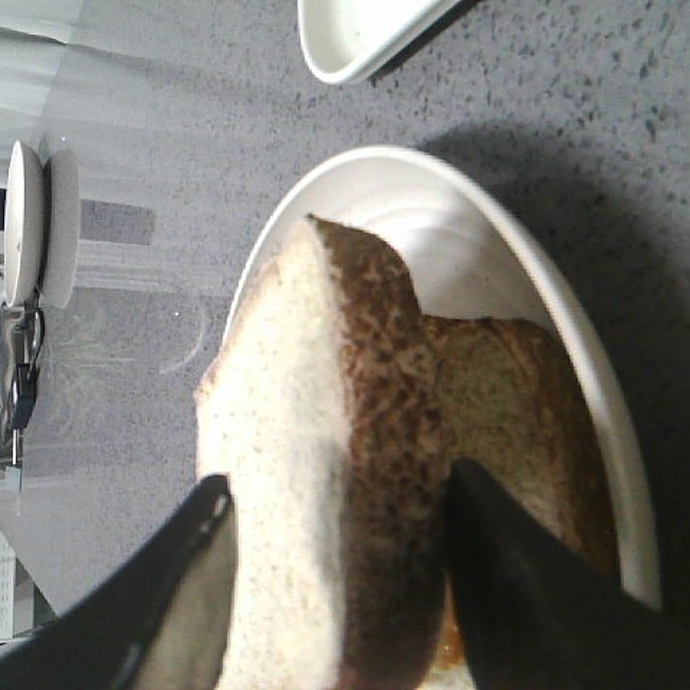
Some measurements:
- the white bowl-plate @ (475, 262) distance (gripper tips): 8 centimetres.
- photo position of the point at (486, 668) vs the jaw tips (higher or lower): Lower.
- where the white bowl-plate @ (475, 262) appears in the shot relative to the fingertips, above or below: Above.
